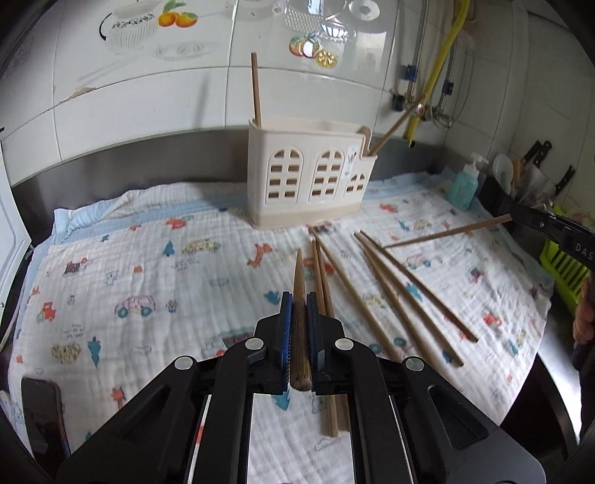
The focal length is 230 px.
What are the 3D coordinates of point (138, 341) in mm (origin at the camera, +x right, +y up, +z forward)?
(-156, -96, 163)

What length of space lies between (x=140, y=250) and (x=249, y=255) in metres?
0.15

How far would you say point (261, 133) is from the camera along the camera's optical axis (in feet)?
0.77

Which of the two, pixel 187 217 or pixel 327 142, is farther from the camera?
pixel 187 217

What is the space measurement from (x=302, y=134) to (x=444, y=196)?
50.7 cm

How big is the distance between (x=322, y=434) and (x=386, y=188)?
1.629ft

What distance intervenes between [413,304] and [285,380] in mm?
228

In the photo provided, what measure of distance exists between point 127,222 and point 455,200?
72.8 centimetres

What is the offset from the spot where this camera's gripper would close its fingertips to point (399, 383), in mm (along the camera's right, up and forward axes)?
(35, -15, -67)

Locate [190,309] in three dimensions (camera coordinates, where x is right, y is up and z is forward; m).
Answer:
(-0.111, -0.069, 0.206)

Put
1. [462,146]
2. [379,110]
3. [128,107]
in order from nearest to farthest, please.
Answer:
[128,107] → [379,110] → [462,146]

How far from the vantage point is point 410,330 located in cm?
21.8

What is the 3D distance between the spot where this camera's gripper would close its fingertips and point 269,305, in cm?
10.6

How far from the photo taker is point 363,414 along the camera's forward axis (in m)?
0.05

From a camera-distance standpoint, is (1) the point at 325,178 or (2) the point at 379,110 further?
(2) the point at 379,110

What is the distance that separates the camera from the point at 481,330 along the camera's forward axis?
8.66 inches

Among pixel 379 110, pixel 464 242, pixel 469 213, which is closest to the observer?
pixel 464 242

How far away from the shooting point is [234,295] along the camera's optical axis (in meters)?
0.23

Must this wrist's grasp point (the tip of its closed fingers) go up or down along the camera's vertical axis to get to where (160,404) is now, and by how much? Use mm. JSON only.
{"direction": "down", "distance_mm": 18}

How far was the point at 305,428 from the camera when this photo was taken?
137mm

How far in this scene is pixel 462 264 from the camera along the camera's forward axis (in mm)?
323

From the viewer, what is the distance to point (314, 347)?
8.1 cm

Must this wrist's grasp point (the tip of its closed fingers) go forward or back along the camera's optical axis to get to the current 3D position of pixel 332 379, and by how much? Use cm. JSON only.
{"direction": "back", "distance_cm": 6.4}

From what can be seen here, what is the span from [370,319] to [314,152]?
0.21 m

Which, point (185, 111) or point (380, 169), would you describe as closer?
point (185, 111)

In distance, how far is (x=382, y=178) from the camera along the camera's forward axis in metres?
0.54

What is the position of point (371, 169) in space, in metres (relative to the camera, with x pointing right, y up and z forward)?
(0.113, 0.114, 0.341)
